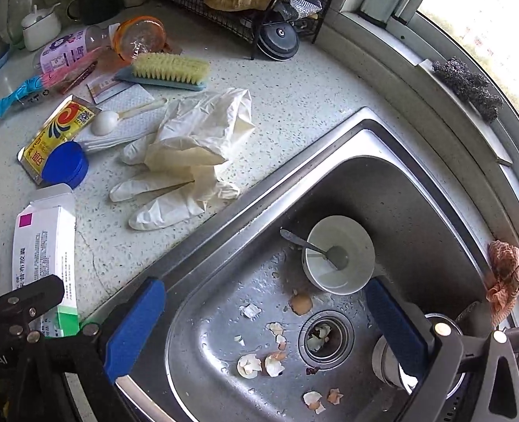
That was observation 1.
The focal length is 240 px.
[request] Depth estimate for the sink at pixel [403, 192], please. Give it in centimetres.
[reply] 27.7 centimeters
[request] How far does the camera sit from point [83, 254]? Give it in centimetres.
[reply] 14.9 centimeters
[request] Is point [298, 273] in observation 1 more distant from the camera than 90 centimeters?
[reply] nope
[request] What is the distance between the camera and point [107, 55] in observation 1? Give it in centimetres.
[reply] 23.8 centimeters
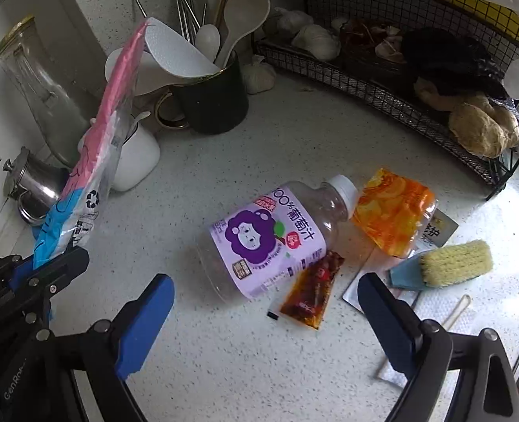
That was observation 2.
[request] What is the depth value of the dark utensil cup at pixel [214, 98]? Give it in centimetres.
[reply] 25.0 centimeters
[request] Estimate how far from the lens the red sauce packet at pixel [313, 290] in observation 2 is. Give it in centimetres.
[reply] 18.7 centimeters
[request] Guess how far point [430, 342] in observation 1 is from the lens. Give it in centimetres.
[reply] 5.6 centimeters
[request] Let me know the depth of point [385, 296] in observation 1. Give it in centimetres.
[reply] 8.4 centimeters
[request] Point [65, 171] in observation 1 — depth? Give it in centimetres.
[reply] 15.1 centimeters
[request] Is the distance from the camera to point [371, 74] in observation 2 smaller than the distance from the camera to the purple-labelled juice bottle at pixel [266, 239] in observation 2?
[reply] nope
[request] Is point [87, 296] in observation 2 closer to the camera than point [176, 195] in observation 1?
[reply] nope
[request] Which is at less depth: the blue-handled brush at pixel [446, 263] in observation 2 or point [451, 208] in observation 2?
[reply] the blue-handled brush at pixel [446, 263] in observation 2
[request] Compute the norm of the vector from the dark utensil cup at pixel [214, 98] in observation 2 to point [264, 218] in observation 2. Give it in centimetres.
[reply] 16.4 centimeters
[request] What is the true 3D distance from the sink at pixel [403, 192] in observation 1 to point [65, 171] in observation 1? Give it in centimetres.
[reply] 37.6 centimeters
